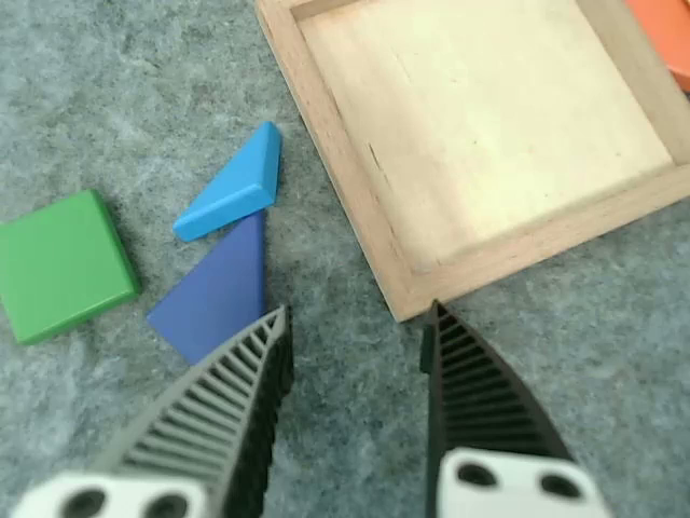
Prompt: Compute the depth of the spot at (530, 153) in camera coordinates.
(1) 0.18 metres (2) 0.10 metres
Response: 1

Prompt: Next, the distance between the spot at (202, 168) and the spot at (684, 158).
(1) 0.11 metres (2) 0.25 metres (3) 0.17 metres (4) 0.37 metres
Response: 3

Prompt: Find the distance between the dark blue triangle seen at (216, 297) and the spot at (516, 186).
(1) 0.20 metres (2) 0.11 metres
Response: 2

